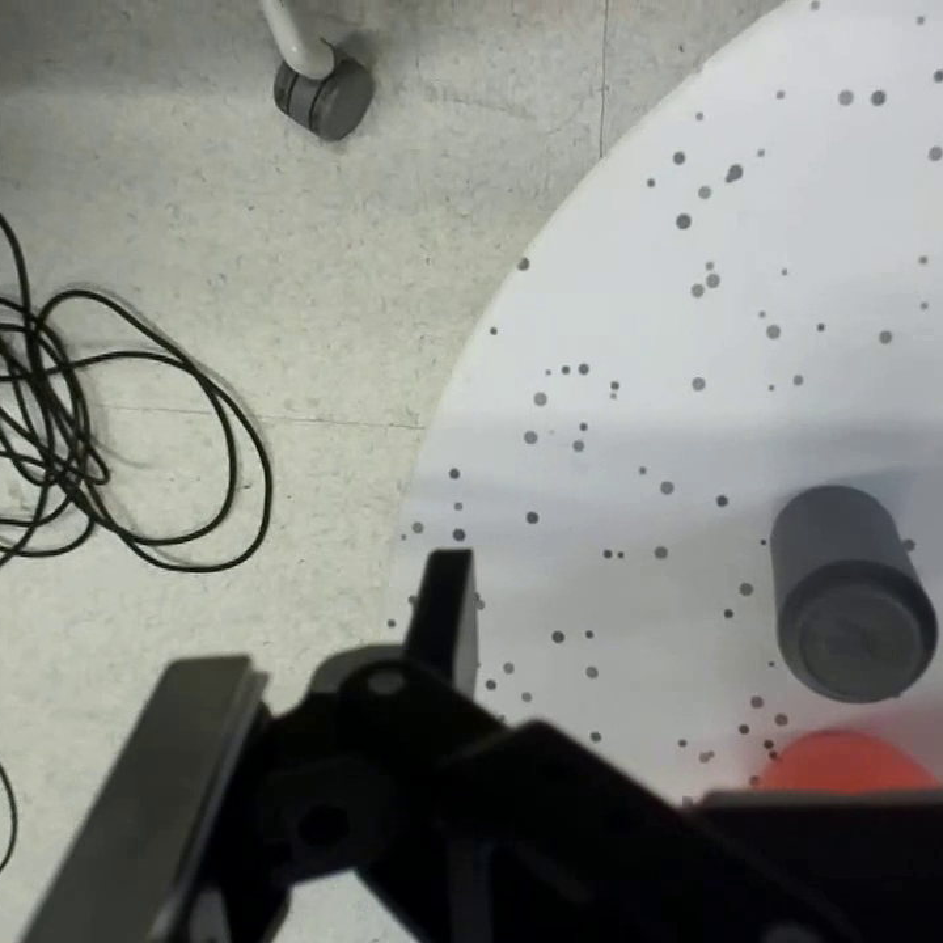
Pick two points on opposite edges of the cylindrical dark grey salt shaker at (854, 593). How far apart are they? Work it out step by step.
Real size ≈ 2.5 cm
Edge pixels: (776, 599), (922, 588)
Size in pixels = sqrt((922 - 776)^2 + (599 - 588)^2) = 146 px
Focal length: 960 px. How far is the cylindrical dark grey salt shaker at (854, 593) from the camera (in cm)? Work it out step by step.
Distance from the camera = focal length * real size / size in pixels = 960 * 2.5 / 146 = 16.4 cm
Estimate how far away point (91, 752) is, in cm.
96.0
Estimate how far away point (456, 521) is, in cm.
23.7
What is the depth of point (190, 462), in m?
0.863
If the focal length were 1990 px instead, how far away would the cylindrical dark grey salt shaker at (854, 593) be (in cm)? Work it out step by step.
Distance from the camera = focal length * real size / size in pixels = 1990 * 2.5 / 146 = 34.1 cm
